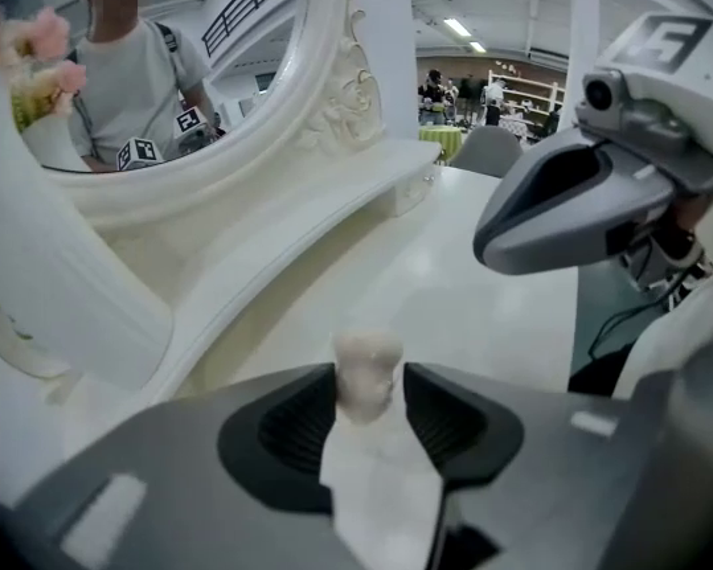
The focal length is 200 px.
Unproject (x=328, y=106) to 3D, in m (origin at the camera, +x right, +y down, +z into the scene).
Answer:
(-0.046, -0.274, 0.237)

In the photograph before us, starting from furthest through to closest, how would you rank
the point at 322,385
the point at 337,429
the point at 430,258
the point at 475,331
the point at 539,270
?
the point at 430,258
the point at 475,331
the point at 337,429
the point at 322,385
the point at 539,270

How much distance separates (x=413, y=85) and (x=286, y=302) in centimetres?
68.7

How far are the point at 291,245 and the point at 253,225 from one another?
0.08 m

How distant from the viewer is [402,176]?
25.8cm

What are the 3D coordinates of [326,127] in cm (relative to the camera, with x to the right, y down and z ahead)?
(-5.0, -24.4, 25.5)

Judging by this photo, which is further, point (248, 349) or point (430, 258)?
point (430, 258)

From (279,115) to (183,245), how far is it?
0.19 metres

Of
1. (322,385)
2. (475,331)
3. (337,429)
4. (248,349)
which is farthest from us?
(248,349)

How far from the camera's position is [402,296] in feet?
0.76

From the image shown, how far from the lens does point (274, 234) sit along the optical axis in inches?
7.66

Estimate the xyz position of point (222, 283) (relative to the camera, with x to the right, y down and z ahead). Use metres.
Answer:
(-0.120, 0.001, 0.161)

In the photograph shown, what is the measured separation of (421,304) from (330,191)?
18.3 centimetres

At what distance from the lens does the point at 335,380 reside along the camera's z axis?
11.8 centimetres

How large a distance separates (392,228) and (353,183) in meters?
0.10

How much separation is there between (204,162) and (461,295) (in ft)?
1.05

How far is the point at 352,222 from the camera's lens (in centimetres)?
33.8

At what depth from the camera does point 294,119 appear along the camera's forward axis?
20.1cm

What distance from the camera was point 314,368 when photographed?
11.1cm

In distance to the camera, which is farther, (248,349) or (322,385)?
(248,349)

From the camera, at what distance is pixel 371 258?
0.913 feet

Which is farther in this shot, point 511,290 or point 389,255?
point 389,255

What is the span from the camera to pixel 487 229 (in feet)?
0.30
